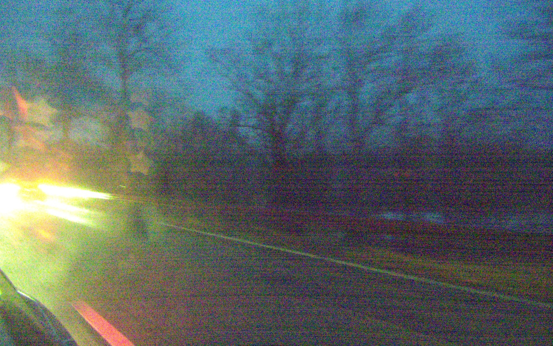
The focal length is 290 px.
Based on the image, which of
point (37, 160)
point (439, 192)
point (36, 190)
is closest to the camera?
point (36, 190)

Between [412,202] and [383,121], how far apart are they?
1098 centimetres

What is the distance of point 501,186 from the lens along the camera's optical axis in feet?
89.0

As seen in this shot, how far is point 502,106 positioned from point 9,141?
7973 cm

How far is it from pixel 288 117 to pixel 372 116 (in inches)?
386

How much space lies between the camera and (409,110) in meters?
32.7

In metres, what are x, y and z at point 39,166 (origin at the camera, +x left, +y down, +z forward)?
(38.65, -0.83, 47.78)

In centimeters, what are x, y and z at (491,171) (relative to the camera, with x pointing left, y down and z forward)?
(-2055, -8, 2692)

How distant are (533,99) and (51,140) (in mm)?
65058

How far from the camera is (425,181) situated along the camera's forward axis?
29.5m

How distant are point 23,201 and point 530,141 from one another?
34.3m

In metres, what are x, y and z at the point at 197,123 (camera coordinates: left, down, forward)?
(14.27, -8.92, 54.59)

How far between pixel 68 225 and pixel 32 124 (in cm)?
5412

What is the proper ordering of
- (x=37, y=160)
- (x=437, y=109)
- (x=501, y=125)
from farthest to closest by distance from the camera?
(x=37, y=160) > (x=437, y=109) > (x=501, y=125)

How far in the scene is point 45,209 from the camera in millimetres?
14499

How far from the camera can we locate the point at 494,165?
88.0 feet

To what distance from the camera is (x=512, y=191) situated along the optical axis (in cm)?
2613

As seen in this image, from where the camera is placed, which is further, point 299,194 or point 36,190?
point 299,194

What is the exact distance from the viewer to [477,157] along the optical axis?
27.3 metres

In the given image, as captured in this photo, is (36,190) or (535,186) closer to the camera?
(36,190)

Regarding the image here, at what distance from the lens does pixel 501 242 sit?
37463 millimetres

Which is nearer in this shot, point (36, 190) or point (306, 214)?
point (36, 190)

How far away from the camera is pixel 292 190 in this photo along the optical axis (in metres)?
32.9
